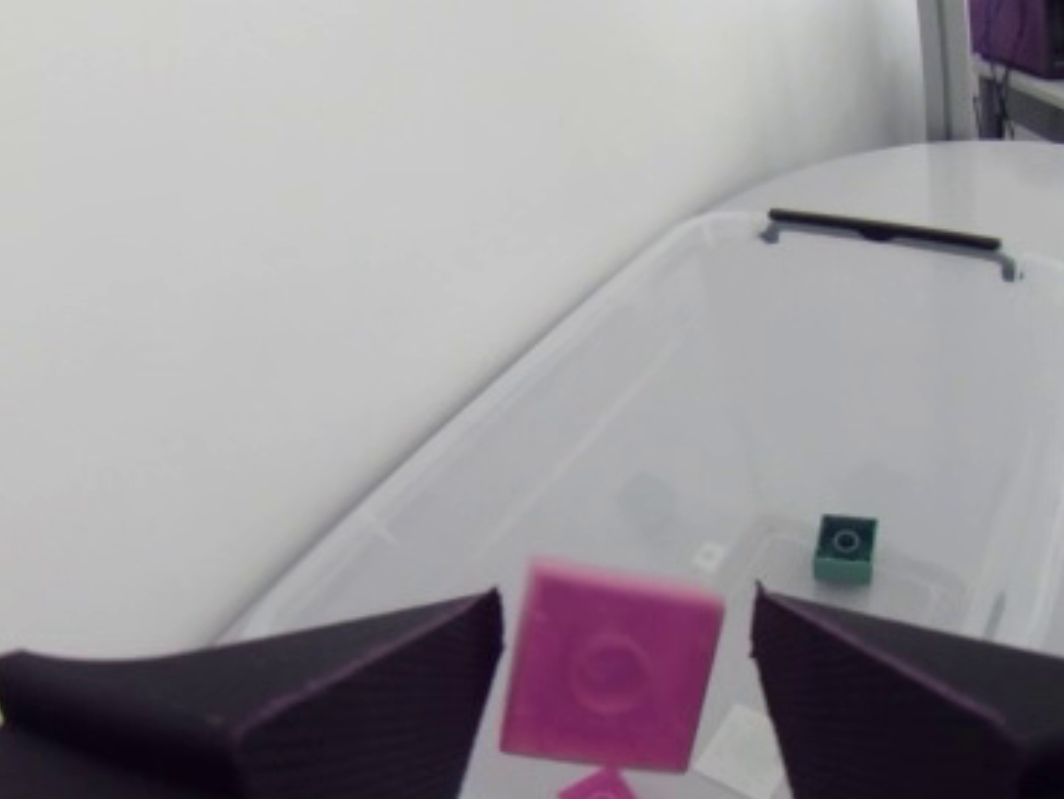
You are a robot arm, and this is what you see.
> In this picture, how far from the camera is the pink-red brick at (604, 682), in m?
It's about 0.098 metres away.
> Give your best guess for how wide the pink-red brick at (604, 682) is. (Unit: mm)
About 30 millimetres.
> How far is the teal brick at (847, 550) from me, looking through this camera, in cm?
Around 33.0 centimetres.
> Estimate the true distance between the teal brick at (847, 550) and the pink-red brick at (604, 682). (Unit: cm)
approx 26.2 centimetres
